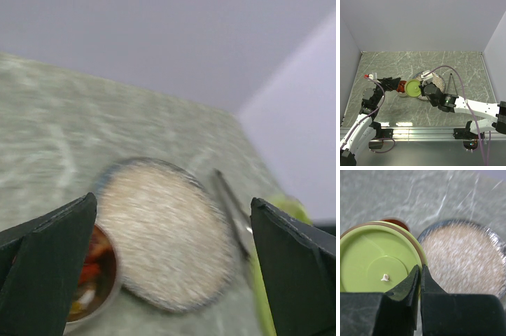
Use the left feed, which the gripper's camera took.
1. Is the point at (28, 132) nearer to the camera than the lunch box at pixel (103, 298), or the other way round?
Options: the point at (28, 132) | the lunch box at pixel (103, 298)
the lunch box at pixel (103, 298)
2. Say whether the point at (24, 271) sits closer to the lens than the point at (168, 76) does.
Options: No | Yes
Yes
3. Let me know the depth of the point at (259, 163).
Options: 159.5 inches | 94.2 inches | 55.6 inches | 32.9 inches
32.9 inches
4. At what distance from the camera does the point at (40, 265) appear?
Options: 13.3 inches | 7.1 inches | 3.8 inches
3.8 inches
